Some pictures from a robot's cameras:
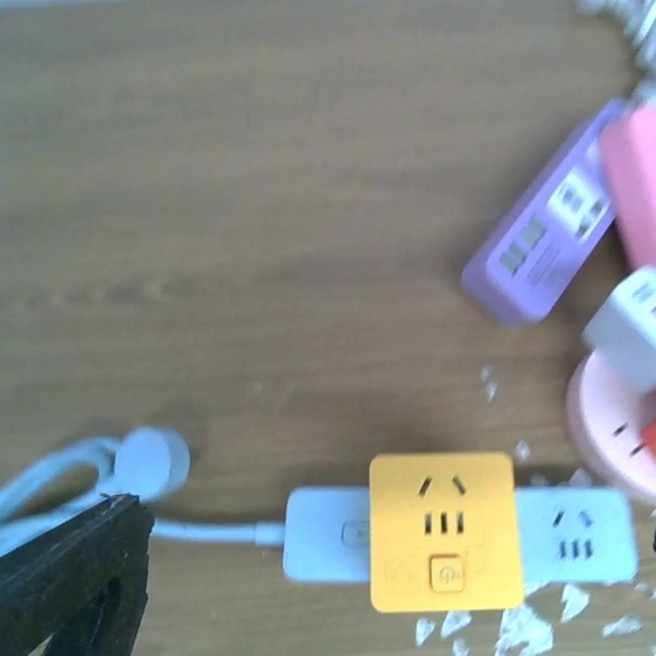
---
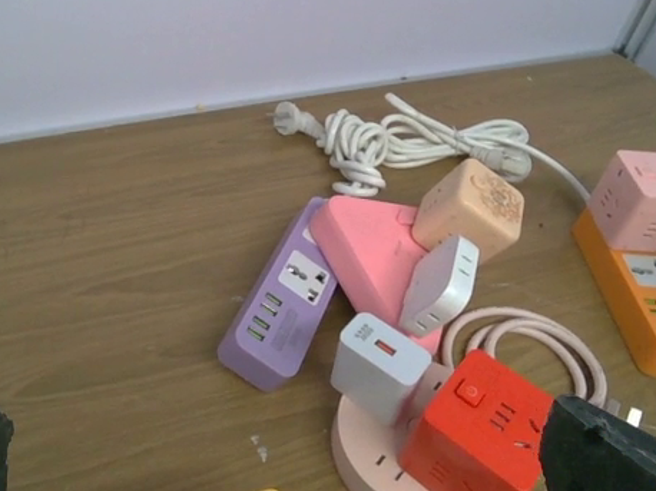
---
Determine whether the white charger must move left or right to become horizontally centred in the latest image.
left
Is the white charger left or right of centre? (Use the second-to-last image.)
right
